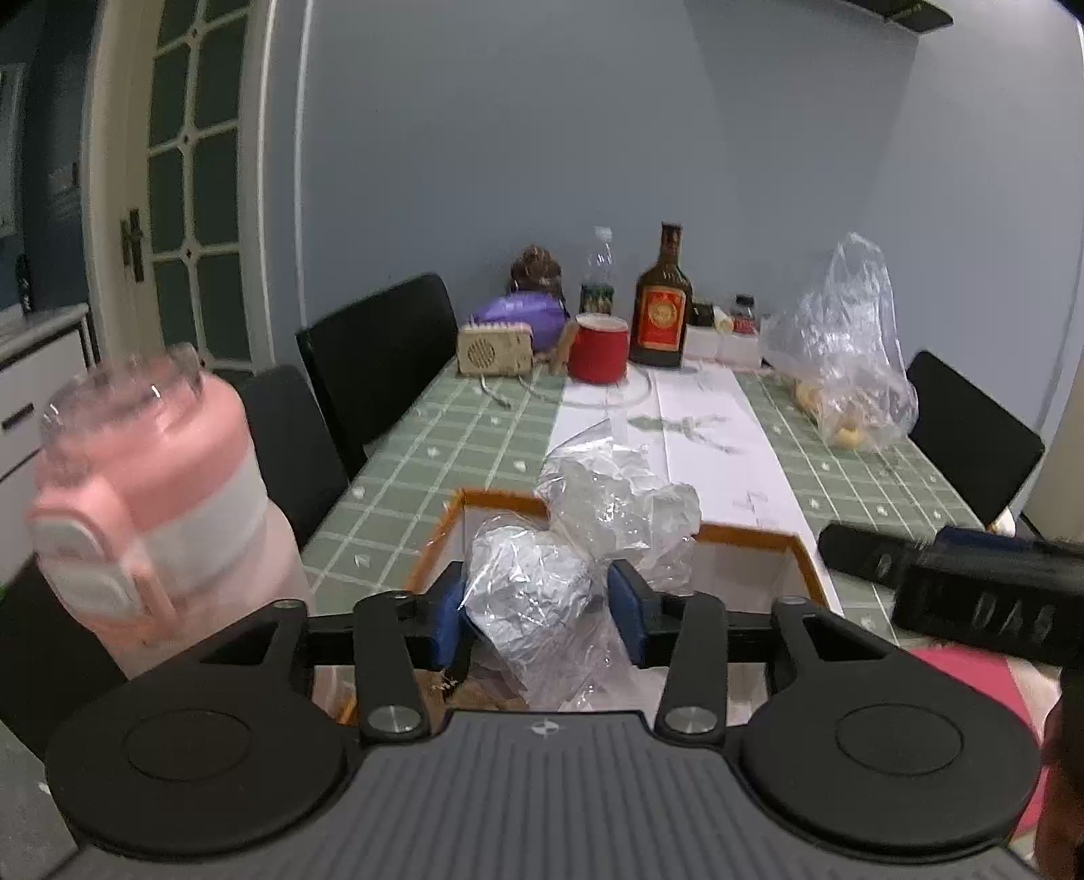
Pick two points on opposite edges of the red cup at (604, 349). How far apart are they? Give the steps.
Physical size ≈ 8.2 cm
Edges: (573, 344), (628, 353)
Size in pixels = sqrt((628 - 573)^2 + (353 - 344)^2) = 56 px
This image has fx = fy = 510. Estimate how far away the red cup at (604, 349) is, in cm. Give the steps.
Distance = focal length * physical size / size in pixels = 510 * 8.2 / 56 = 74.7 cm
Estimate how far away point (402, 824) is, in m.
0.04
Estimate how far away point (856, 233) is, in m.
0.80
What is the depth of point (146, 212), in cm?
104.8
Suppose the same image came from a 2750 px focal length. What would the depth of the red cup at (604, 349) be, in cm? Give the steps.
Distance = focal length * physical size / size in pixels = 2750 * 8.2 / 56 = 402.7 cm
